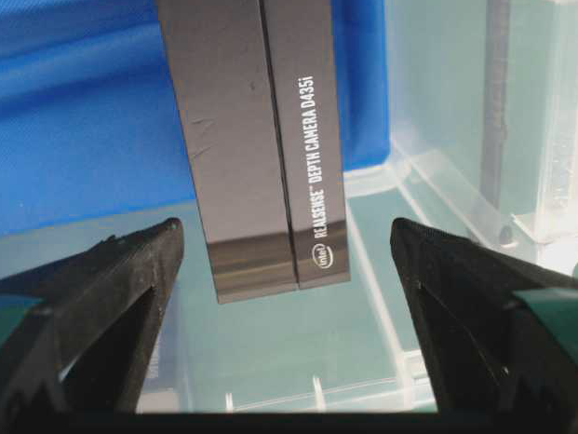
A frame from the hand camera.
what is distance of point (568, 321) to the camera 9.1 centimetres.
Could you estimate how far point (271, 397) is from the camera? 20.5 centimetres.
What's the camera depth reading for point (251, 256)? 22.2 centimetres.
